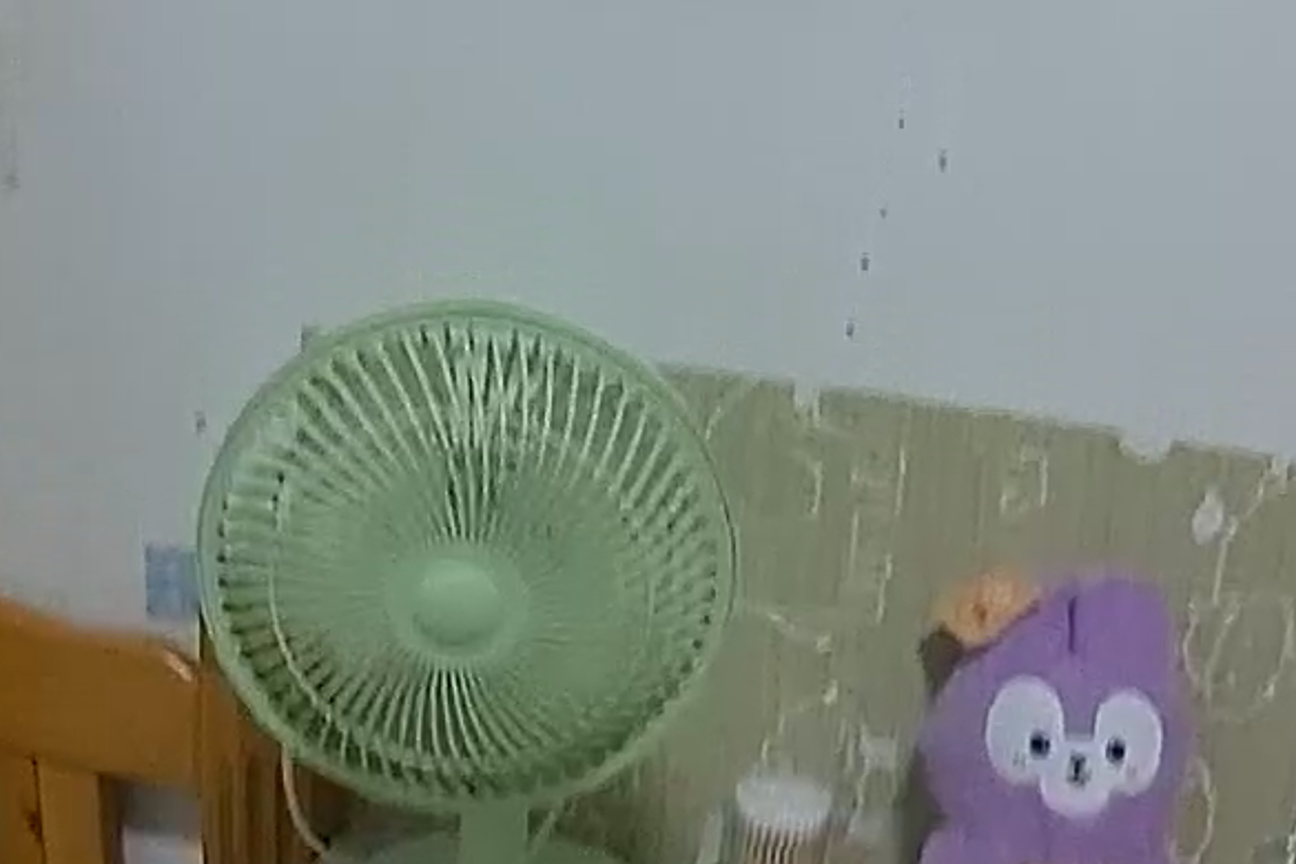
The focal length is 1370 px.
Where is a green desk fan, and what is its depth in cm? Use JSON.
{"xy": [464, 523], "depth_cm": 51.4}
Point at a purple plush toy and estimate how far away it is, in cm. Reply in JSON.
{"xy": [1053, 743], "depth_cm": 64.4}
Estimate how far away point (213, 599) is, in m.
0.549
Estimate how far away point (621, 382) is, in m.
0.516
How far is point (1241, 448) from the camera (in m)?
0.674
